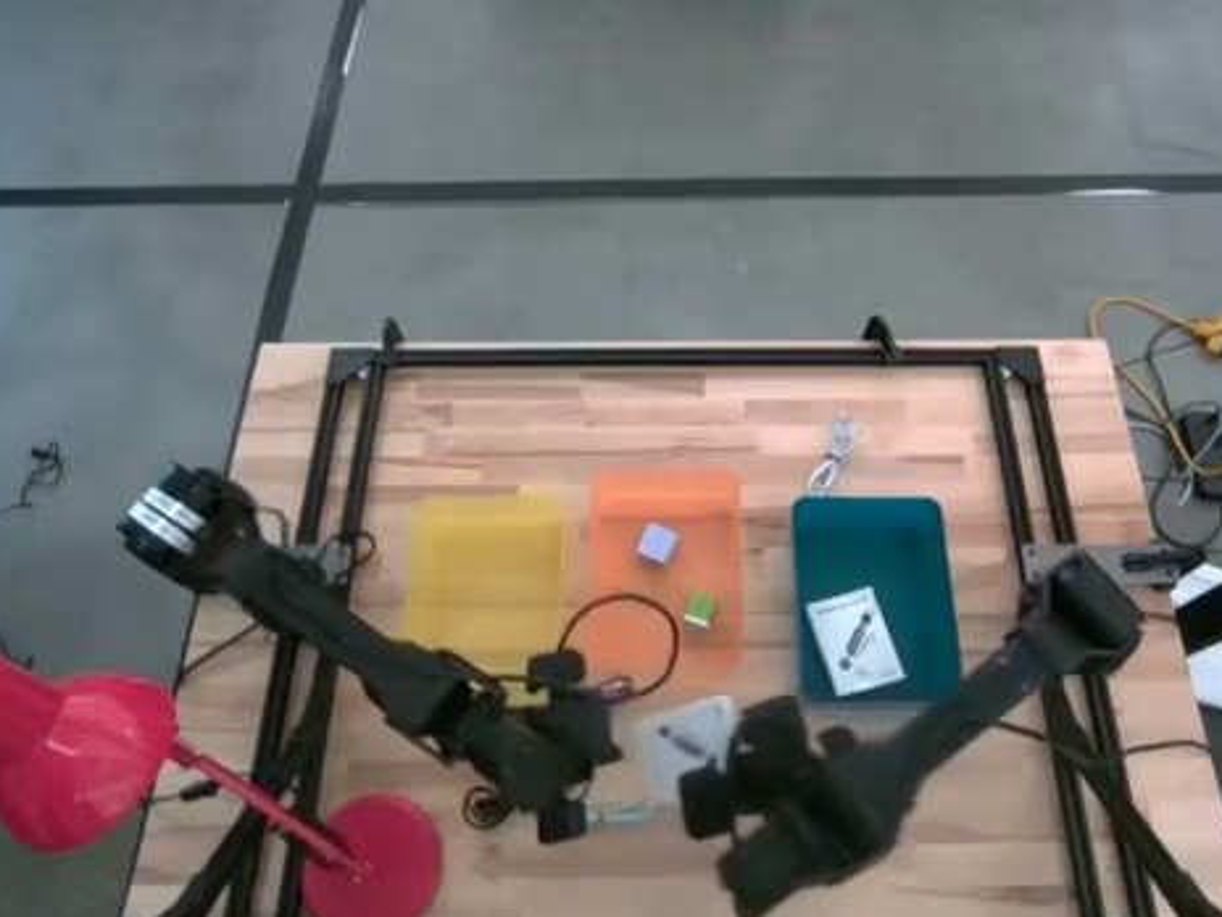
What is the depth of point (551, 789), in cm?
79.9
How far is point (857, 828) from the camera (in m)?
0.62
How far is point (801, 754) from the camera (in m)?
0.76
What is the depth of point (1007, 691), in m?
0.62
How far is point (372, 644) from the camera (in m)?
0.69
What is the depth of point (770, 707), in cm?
77.2
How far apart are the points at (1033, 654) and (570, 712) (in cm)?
40.3
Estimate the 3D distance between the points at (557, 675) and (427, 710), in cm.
16.5
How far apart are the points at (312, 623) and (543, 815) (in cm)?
28.6
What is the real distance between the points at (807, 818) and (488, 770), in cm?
25.9
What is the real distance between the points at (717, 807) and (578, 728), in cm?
14.5
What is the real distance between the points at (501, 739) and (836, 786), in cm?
26.5
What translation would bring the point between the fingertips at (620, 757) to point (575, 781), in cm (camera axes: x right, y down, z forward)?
-4.0, 0.1, -6.6
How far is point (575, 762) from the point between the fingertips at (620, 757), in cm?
8.5
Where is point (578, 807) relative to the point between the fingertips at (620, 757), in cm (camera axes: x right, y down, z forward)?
-3.3, 1.1, -10.6
